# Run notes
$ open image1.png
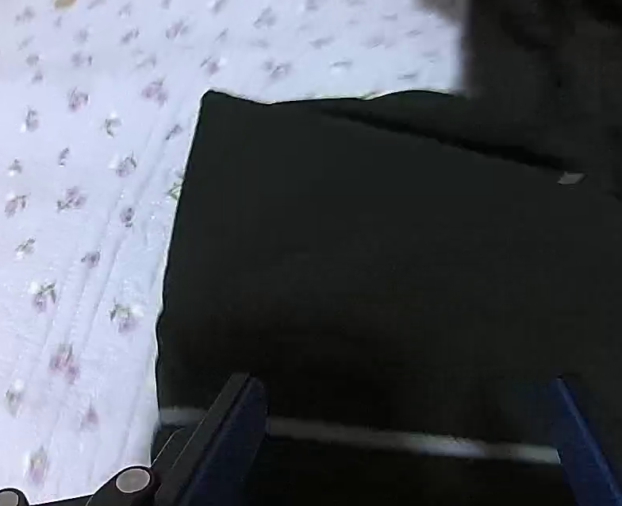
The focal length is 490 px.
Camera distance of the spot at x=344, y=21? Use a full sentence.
The scene depth at the spot at x=344, y=21 is 33.4 cm.
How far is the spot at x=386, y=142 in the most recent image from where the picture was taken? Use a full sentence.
The camera's distance to the spot at x=386, y=142 in the most recent image comes out to 25.4 cm.
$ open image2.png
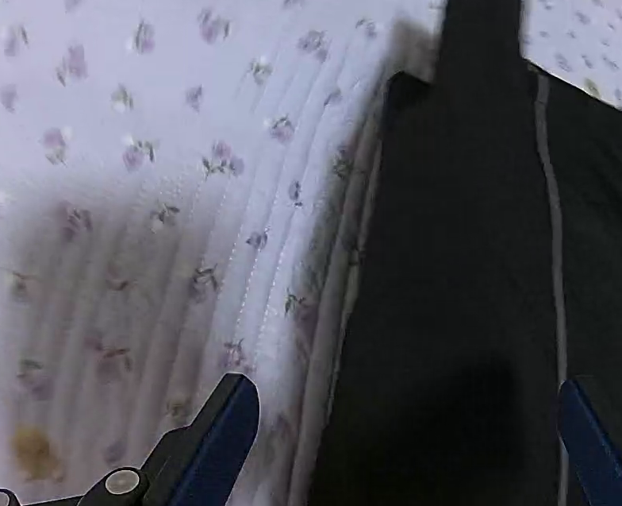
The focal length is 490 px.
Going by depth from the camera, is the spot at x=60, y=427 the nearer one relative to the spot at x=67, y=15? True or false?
True.
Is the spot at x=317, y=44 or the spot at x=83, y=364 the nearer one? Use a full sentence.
When the spot at x=317, y=44 and the spot at x=83, y=364 are compared by distance to the camera, the closer is the spot at x=83, y=364.
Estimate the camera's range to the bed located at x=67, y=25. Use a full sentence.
The bed located at x=67, y=25 appears at a camera distance of 22.1 cm.
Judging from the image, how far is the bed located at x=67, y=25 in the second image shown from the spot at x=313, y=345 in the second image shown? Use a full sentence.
The distance of the bed located at x=67, y=25 in the second image shown from the spot at x=313, y=345 in the second image shown is about 21.1 cm.
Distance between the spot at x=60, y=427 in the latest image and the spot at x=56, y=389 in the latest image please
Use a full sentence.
The straight-line distance between the spot at x=60, y=427 in the latest image and the spot at x=56, y=389 in the latest image is 1.6 cm.
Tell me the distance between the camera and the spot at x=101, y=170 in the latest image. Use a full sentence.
The spot at x=101, y=170 in the latest image is at a depth of 21.1 cm.
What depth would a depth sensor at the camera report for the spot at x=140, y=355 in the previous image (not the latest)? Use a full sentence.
The picture puts the spot at x=140, y=355 in the previous image (not the latest) at a depth of 21.0 cm.
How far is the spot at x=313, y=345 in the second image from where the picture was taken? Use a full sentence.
By my estimate, the spot at x=313, y=345 in the second image is 21.6 cm from the camera.
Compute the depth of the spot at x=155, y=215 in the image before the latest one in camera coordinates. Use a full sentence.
The picture puts the spot at x=155, y=215 in the image before the latest one at a depth of 24.6 cm.
